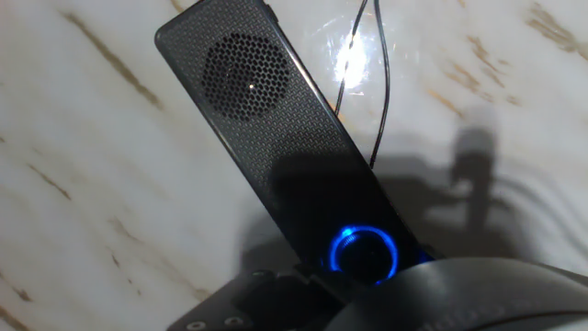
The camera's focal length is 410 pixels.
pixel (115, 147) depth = 284 mm
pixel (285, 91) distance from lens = 214 mm
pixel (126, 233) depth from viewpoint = 291 mm
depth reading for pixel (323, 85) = 268 mm
